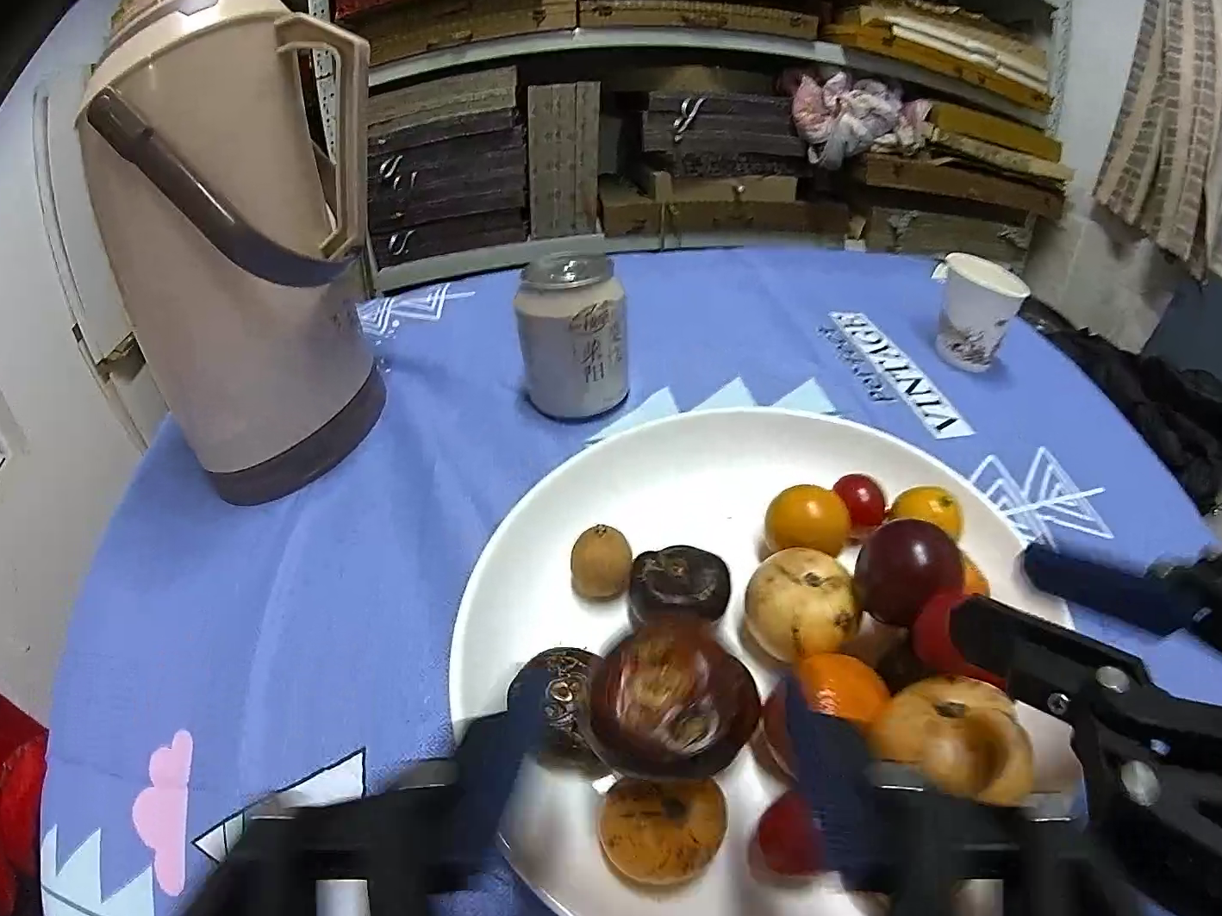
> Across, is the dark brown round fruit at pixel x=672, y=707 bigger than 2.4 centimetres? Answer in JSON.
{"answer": true}
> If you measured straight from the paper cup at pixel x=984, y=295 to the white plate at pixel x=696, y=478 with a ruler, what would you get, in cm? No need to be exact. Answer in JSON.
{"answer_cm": 28}
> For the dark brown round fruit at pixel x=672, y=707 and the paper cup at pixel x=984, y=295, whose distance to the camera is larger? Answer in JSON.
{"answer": "paper cup"}
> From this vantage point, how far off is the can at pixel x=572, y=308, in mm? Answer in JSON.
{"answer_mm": 260}
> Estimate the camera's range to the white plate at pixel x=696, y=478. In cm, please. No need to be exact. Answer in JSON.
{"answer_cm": 26}
